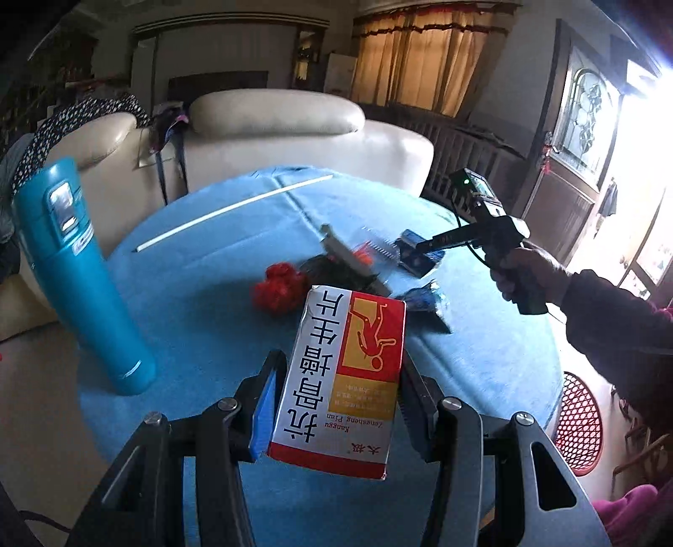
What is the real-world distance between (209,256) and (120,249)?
202 mm

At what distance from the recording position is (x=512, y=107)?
1570 millimetres

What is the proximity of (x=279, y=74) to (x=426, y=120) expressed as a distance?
3007 mm

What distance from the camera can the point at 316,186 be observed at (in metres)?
0.644

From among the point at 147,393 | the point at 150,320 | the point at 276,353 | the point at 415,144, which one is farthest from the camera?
the point at 415,144

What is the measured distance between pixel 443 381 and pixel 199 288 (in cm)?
33.4

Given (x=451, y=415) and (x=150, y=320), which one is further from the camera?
(x=150, y=320)

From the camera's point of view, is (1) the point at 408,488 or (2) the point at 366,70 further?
(2) the point at 366,70

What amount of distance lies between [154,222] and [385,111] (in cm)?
294.0

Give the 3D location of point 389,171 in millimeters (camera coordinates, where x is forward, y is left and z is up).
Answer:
(831, -189, 415)

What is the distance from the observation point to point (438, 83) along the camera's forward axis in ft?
7.068

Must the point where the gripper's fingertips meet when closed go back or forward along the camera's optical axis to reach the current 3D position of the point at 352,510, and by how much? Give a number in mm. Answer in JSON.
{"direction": "forward", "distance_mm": 28}

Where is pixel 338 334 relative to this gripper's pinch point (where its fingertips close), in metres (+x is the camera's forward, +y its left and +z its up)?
(-0.022, -0.001, 0.016)

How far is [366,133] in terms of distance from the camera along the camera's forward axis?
739 mm

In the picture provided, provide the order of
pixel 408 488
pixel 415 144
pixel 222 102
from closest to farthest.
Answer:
1. pixel 408 488
2. pixel 222 102
3. pixel 415 144

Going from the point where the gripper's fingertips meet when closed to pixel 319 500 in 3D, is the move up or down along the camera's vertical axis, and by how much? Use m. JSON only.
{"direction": "down", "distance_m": 0.142}

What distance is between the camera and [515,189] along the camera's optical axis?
134.3 cm

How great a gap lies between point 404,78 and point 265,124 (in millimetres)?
3304

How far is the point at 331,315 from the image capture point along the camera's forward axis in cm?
11.2

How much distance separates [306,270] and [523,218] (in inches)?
70.79

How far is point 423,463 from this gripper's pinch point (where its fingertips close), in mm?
171

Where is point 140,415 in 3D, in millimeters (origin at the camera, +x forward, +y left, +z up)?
(178, 194, -125)

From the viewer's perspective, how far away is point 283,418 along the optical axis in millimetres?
90

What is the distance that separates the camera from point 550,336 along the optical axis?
1.169 ft

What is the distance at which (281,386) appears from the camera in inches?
3.94

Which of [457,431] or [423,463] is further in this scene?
[423,463]

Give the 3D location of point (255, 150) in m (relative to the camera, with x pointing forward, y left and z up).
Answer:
(0.620, 0.225, 0.387)
